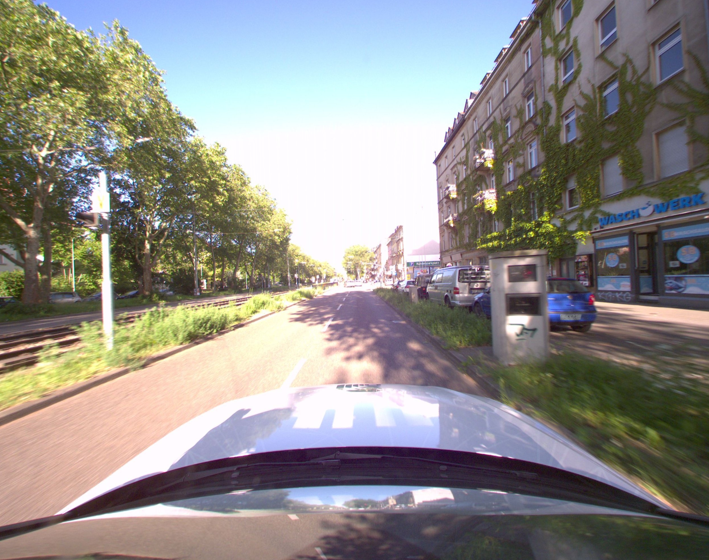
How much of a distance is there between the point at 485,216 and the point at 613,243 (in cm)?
1287

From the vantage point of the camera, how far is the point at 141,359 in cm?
515

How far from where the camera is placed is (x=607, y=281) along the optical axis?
1344 cm

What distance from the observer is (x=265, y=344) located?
669 centimetres

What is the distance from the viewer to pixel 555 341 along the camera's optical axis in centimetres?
566

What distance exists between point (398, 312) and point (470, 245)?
19471 mm

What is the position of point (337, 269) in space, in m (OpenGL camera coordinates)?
(-4.26, 2.50, -67.51)

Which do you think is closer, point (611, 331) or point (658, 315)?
point (611, 331)

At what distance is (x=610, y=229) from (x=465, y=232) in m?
17.2

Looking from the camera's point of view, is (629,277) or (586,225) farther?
(586,225)

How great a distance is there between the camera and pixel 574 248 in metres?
15.2

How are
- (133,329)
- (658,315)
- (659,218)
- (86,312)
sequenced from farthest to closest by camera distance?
(86,312), (659,218), (658,315), (133,329)

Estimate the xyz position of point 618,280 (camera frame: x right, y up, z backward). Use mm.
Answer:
(12421, -19, -12906)

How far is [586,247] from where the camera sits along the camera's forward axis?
1455cm

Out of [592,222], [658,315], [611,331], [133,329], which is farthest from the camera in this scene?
[592,222]

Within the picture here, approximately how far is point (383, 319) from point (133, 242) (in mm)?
29432

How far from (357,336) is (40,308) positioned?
2197 cm

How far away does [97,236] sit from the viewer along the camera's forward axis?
33.2m

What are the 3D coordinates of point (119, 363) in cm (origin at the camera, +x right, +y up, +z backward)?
(-398, -139, -464)

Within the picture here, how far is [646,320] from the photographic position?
8039 mm

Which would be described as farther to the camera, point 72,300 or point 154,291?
point 154,291

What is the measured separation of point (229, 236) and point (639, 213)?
3175cm

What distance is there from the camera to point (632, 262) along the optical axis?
1223 cm
